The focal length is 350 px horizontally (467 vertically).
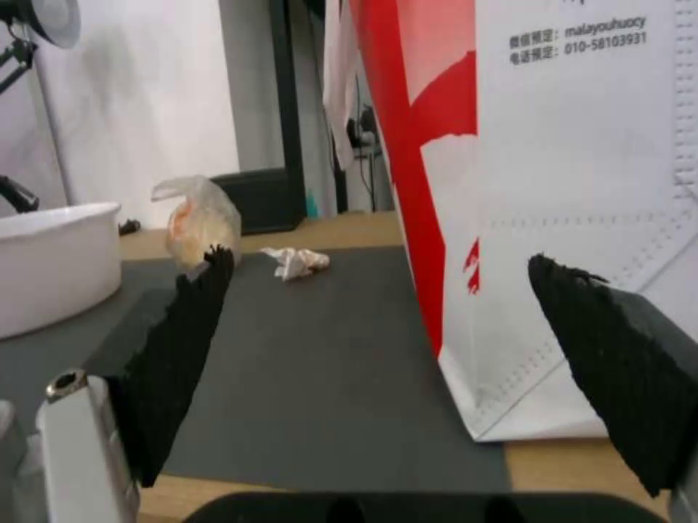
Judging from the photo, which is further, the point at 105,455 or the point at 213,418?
the point at 213,418

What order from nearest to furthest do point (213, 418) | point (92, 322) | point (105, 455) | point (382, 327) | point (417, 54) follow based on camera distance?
1. point (105, 455)
2. point (417, 54)
3. point (213, 418)
4. point (382, 327)
5. point (92, 322)

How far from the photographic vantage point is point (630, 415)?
81 mm

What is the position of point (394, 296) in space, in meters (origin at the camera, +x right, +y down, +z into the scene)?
(0.051, 0.030, 0.413)

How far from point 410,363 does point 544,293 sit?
0.195 m

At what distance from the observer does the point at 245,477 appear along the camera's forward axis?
219 millimetres

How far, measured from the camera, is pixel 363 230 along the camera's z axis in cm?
67.9

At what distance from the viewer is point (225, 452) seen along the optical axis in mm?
237

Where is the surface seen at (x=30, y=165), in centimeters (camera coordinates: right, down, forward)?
(-87.2, -19.6, 95.8)

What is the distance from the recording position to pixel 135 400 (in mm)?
73

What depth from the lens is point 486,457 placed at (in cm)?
21.0

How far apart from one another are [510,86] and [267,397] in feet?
0.760

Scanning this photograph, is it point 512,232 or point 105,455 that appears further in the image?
point 512,232

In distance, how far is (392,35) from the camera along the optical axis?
21.8cm

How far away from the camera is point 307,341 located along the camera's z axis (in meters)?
0.346

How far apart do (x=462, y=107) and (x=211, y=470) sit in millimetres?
225

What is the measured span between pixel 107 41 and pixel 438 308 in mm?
1040

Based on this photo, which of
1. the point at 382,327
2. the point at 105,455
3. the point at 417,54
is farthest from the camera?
the point at 382,327

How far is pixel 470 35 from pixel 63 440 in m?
0.198

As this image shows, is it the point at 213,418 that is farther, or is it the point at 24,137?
the point at 24,137

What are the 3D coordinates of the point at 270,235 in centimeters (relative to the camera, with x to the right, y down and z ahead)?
(-16.7, -4.0, 73.7)

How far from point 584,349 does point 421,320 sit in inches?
10.44

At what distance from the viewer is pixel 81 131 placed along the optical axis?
3.144 feet
